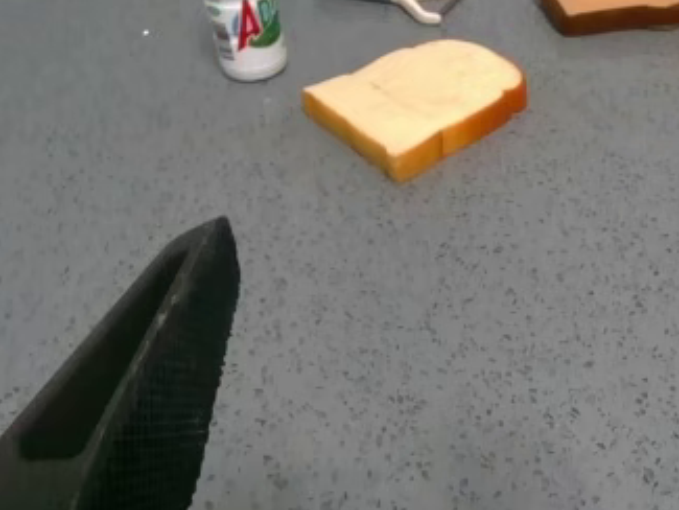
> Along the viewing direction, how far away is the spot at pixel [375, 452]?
approx. 28.8 cm
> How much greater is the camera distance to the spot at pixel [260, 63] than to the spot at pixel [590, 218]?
approx. 14.2 cm
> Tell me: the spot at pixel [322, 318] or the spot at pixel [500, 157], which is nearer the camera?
the spot at pixel [322, 318]
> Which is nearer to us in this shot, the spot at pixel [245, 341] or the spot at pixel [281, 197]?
the spot at pixel [245, 341]
